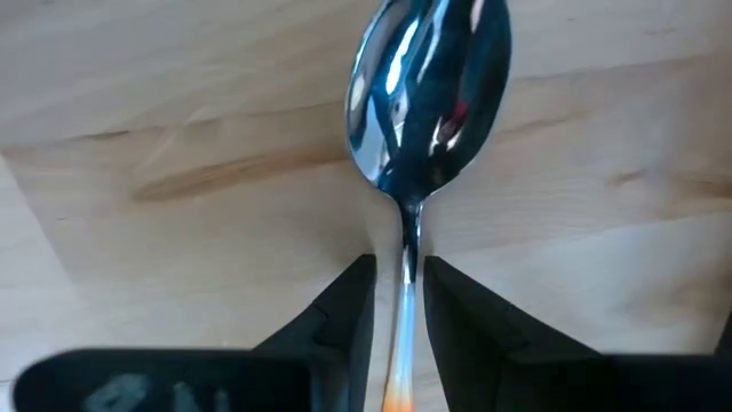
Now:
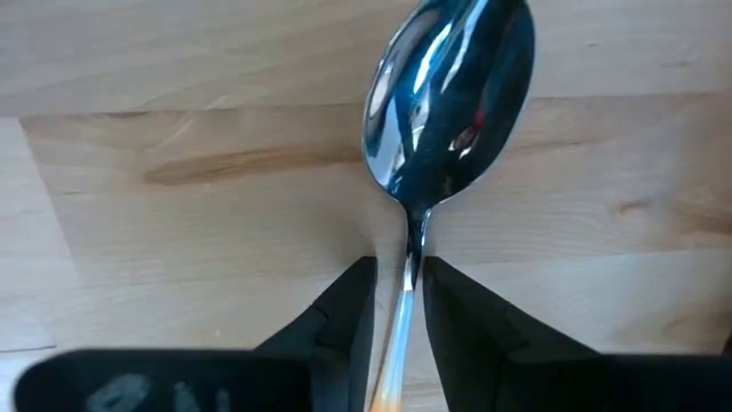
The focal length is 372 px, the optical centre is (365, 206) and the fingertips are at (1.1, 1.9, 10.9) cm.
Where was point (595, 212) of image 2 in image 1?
[590, 187]
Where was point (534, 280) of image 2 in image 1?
[534, 260]
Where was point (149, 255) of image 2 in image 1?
[144, 273]
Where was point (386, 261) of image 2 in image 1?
[385, 256]
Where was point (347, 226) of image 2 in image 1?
[341, 225]
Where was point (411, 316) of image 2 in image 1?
[413, 308]
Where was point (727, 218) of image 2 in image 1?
[725, 181]
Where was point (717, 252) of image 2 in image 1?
[718, 216]
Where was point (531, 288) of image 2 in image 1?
[532, 269]
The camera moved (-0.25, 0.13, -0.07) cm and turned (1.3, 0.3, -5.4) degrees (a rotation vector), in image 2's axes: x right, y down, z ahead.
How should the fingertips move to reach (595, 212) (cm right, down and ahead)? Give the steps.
Match in image 1: (590, 187)
Lens distortion: small
Without the rotation = (590, 187) rotated by (-1.3, -0.3, 5.4) degrees = (588, 217)
Shift in x = 588 - 595 = -7 px, too small to triangulate
Depth by eye ≈ 9.6 cm
Right of the camera = (x - centre x) · depth / focal length = (595 - 365) · 9.6 / 372 = 5.9 cm
Down from the camera = (y - centre y) · depth / focal length = (212 - 206) · 9.6 / 372 = 0.2 cm
From the fingertips = (right, down, depth) - fingertips = (5.9, 0.2, 9.6) - (1.1, 1.9, 10.9) = (4.8, -1.7, -1.3) cm
Between the fingers? no
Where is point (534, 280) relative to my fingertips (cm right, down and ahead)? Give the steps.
Match in image 1: (534, 260)
Lens distortion: small
Without the rotation = (534, 260) rotated by (-1.3, -0.3, 5.4) degrees = (526, 284)
Shift in x = 526 - 534 = -8 px, too small to triangulate
Depth by eye ≈ 10.3 cm
Right of the camera = (x - centre x) · depth / focal length = (534 - 365) · 10.3 / 372 = 4.7 cm
Down from the camera = (y - centre y) · depth / focal length = (280 - 206) · 10.3 / 372 = 2.0 cm
From the fingertips = (right, down, depth) - fingertips = (4.7, 2.0, 10.3) - (1.1, 1.9, 10.9) = (3.6, 0.1, -0.6) cm
Between the fingers? maybe
